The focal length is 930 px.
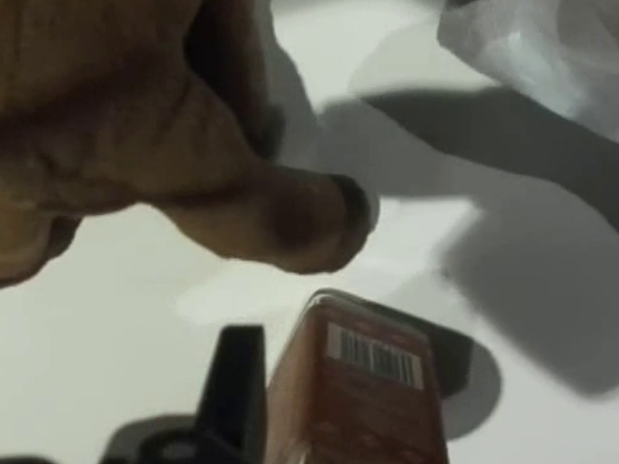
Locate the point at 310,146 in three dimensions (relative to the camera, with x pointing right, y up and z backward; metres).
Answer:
(0.001, 0.025, -0.270)

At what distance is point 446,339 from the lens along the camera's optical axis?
0.978 feet

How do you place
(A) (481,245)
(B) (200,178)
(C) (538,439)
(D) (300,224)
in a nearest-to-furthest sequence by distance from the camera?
(B) (200,178) → (D) (300,224) → (A) (481,245) → (C) (538,439)

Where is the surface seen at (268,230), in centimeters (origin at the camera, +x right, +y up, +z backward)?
(-1.0, 0.0, -22.8)

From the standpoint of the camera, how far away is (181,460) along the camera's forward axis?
0.370 feet

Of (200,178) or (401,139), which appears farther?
(401,139)

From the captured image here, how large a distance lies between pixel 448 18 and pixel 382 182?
0.052 metres

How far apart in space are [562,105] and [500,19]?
2.5cm

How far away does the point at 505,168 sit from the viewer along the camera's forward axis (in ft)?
0.889

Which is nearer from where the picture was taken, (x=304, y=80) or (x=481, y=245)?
(x=304, y=80)

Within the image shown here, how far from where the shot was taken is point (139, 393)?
0.314 m

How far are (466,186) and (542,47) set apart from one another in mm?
80

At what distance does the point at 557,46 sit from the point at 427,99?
0.070 meters

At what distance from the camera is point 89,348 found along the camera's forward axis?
0.306 m

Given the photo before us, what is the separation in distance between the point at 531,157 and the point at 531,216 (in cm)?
1.9

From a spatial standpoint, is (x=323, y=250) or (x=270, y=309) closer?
(x=323, y=250)

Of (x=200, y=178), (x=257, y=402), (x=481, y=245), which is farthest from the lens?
(x=481, y=245)

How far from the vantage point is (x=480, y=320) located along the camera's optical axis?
0.968 feet

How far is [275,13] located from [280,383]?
4.17 inches

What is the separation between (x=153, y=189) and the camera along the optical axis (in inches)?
7.86

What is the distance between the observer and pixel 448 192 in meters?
0.275

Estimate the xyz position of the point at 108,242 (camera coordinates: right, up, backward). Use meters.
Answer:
(-0.061, -0.003, -0.287)

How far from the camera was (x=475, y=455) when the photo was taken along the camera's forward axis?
32.1cm
